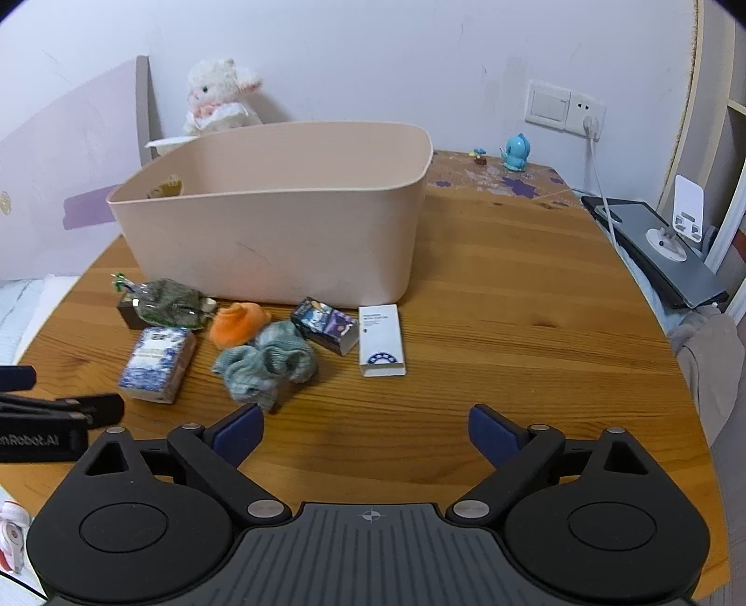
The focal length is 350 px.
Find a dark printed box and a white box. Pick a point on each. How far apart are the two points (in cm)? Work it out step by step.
Dark printed box: pixel (323, 323), depth ≈ 26.0 cm
White box: pixel (381, 340), depth ≈ 25.9 cm
Gap across the image ≈ 4.5 cm
Depth gap = 26.0 - 25.9 = 0.1 cm
Straight-line distance = sqrt(gap across the image^2 + depth gap^2) = sqrt(4.5^2 + 0.1^2) = 4.5 cm
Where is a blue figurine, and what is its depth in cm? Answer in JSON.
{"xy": [515, 152], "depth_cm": 53.2}
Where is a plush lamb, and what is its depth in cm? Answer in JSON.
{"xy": [216, 95], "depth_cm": 46.8}
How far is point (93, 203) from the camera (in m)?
0.623
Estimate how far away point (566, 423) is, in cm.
21.9
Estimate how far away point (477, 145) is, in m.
0.603
